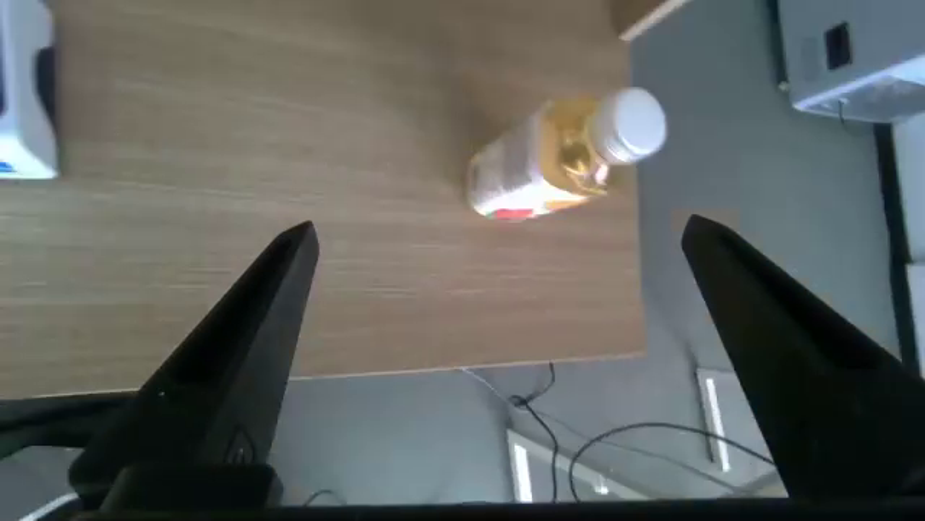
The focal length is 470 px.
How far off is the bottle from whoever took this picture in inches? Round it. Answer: ~12 inches
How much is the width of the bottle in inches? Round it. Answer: ~3 inches
